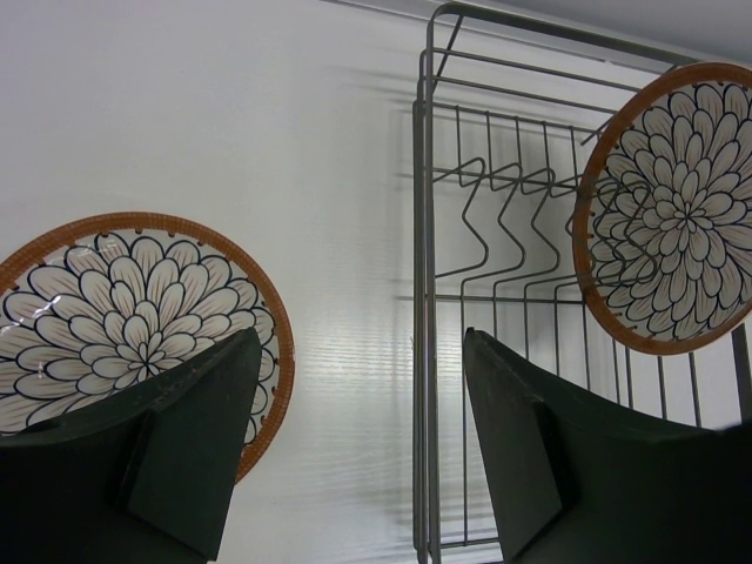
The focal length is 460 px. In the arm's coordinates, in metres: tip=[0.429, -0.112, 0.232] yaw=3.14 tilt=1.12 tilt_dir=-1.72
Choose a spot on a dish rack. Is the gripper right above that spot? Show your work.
Dish rack: pixel (428, 353)
Spot straight below the gripper: (294, 366)
Gap right in the picture: about 0.111 m
Gap up in the picture: about 0.012 m
Picture right, in the arm's axes = (cos(yaw), sin(yaw)) = (cos(3.14), sin(3.14)) = (-1.000, 0.002)
Picture up, in the arm's axes = (-sin(yaw), cos(yaw)) = (-0.002, -1.000)
Move = gap right * picture right + gap up * picture up = 0.111 * (-1.000, 0.002) + 0.012 * (-0.002, -1.000) = (-0.111, -0.012) m
New position = tip + move = (0.429, -0.112) + (-0.111, -0.012) = (0.318, -0.124) m
Distance to move = sqrt((-0.111)^2 + (-0.012)^2) = 0.112 m
Lined up (within 0.02 m)? 0.112 >= 0.02, so no
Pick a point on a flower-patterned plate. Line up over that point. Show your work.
Flower-patterned plate: pixel (129, 308)
Spot straight below the gripper: (294, 366)
Gap right in the picture: about -0.115 m
Gap up in the picture: about 0.041 m
Picture right, in the arm's axes = (cos(yaw), sin(yaw)) = (cos(3.14), sin(3.14)) = (-1.000, 0.002)
Picture up, in the arm's axes = (-sin(yaw), cos(yaw)) = (-0.002, -1.000)
Move = gap right * picture right + gap up * picture up = -0.115 * (-1.000, 0.002) + 0.041 * (-0.002, -1.000) = (0.115, -0.041) m
New position = tip + move = (0.429, -0.112) + (0.115, -0.041) = (0.544, -0.153) m
Distance to move = sqrt(0.115^2 + (-0.041)^2) = 0.122 m
Lined up already (within 0.02 m)? 0.122 >= 0.02, so no
